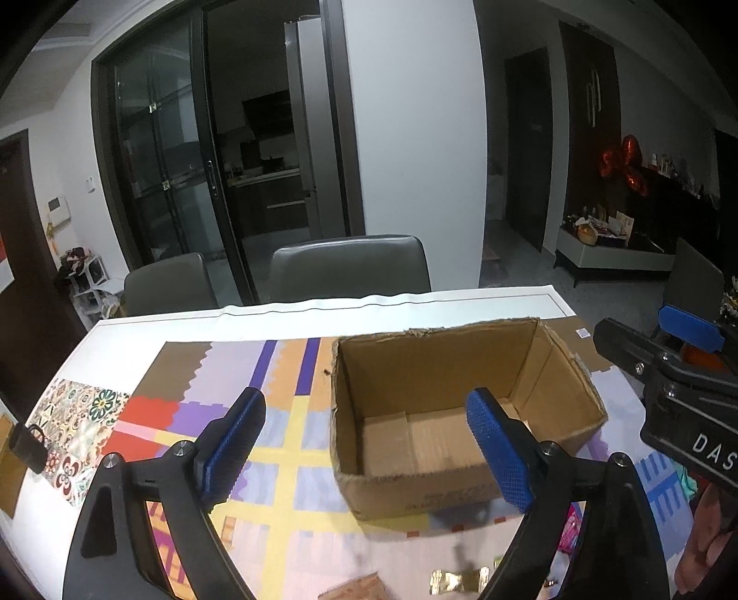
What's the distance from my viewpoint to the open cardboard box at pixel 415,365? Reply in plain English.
In camera coordinates, the open cardboard box at pixel 415,365 has a depth of 30.3 cm.
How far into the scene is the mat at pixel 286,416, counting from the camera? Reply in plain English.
In this image, the depth of the mat at pixel 286,416 is roughly 38.4 cm.
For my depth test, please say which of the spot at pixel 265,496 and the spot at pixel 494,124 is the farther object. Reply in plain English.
Between the spot at pixel 265,496 and the spot at pixel 494,124, the greater distance from the camera belongs to the spot at pixel 494,124.
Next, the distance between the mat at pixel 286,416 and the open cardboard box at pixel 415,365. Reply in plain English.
Between the mat at pixel 286,416 and the open cardboard box at pixel 415,365, the distance is 21.0 cm.
